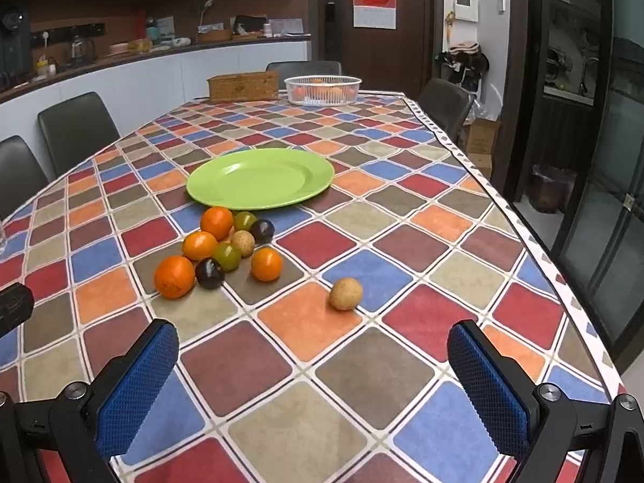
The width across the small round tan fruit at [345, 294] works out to 2.8 cm.
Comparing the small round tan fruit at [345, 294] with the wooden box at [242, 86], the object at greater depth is the wooden box.
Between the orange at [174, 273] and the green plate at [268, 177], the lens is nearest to the orange.
